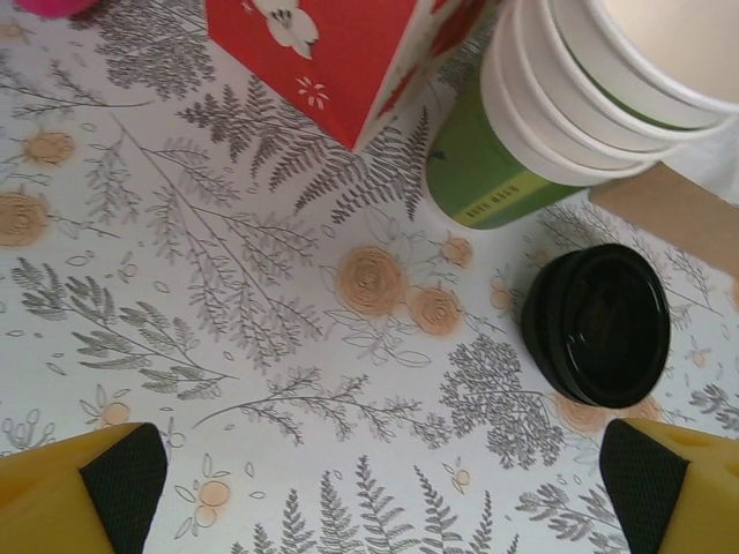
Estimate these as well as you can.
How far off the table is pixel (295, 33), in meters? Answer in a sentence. Pixel (295, 33) is 0.055 m above the table.
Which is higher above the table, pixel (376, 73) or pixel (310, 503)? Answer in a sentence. Of pixel (376, 73) and pixel (310, 503), pixel (376, 73) is higher.
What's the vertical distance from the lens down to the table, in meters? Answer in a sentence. The camera is 0.236 m above the table.
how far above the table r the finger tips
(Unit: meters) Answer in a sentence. The fingertips are 0.141 m off the table.
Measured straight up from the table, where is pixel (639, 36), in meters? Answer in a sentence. Relative to the table, the height of pixel (639, 36) is 0.154 m.
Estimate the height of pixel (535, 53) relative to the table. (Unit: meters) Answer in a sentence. Relative to the table, the height of pixel (535, 53) is 0.133 m.
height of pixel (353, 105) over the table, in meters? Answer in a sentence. Measured up from the table, pixel (353, 105) is at 0.041 m.
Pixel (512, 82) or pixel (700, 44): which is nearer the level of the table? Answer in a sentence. The one that's lower is pixel (512, 82).
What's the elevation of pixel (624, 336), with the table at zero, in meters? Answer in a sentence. Relative to the table, the height of pixel (624, 336) is 0.017 m.
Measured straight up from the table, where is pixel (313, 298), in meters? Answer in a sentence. Pixel (313, 298) is 0.000 m above the table.
